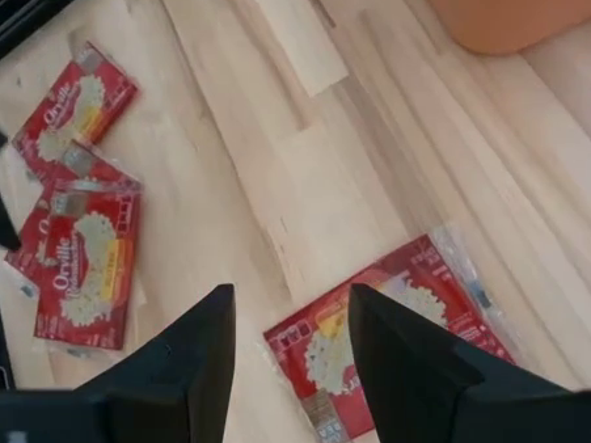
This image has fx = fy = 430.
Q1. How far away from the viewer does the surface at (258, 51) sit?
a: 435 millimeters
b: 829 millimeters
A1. a

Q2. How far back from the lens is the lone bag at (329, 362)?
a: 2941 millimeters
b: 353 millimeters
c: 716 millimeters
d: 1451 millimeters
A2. b

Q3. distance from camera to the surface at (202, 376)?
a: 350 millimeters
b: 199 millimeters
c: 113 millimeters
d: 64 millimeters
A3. d

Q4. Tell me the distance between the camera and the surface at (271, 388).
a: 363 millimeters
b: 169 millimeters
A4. a

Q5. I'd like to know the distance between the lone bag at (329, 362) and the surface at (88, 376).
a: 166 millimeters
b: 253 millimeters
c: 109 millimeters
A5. b

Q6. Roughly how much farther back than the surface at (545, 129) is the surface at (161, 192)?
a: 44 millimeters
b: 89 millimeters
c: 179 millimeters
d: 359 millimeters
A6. b

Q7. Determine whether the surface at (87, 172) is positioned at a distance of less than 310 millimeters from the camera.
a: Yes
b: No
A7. b

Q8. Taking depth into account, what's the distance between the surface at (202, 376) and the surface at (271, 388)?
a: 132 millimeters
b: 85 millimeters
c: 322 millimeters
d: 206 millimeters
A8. c

